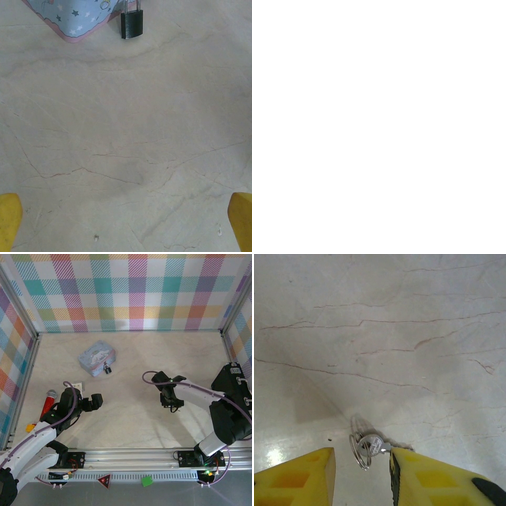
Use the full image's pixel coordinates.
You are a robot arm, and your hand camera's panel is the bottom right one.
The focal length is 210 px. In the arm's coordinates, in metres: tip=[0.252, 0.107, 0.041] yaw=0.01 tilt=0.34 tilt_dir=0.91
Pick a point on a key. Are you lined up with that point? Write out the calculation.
Key: pixel (371, 444)
Where the gripper would land: (350, 429)
Offset right in the picture ≈ 0.013 m
Offset up in the picture ≈ -0.012 m
Picture right, in the arm's axes = (cos(yaw), sin(yaw)) = (cos(0.01), sin(0.01)) = (1.000, 0.010)
Picture up, in the arm's axes = (-sin(yaw), cos(yaw)) = (-0.010, 1.000)
Move = offset right × picture right + offset up × picture up = 0.013 × (1.000, 0.010) + (-0.012) × (-0.010, 1.000) = (0.013, -0.012) m
New position = tip + move = (0.252, 0.107) + (0.013, -0.012) = (0.265, 0.095) m
Length of the move = √(0.013² + (-0.012)²) = 0.018 m
Lined up (within 0.02 m)? 0.018 < 0.02, so yes
